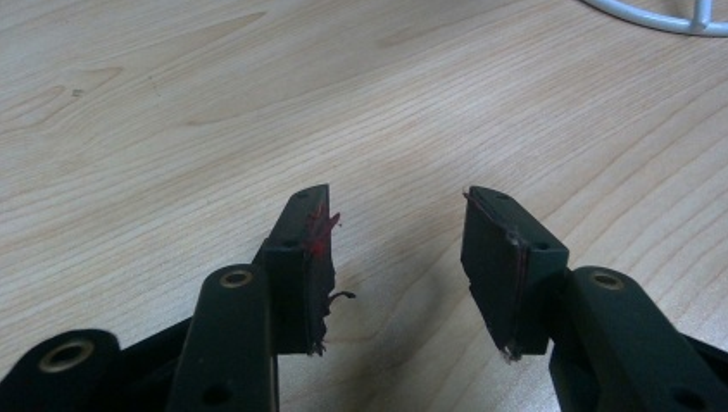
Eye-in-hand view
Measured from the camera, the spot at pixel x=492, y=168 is 140 millimeters away.
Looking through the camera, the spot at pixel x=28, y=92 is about 168 millimeters away.
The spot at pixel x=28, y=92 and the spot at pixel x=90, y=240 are 91 millimeters apart.
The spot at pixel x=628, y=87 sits 157 millimeters from the camera.
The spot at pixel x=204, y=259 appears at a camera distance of 126 millimeters.
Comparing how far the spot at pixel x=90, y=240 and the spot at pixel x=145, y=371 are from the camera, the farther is the spot at pixel x=90, y=240.
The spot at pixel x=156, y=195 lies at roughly 139 millimeters from the camera.
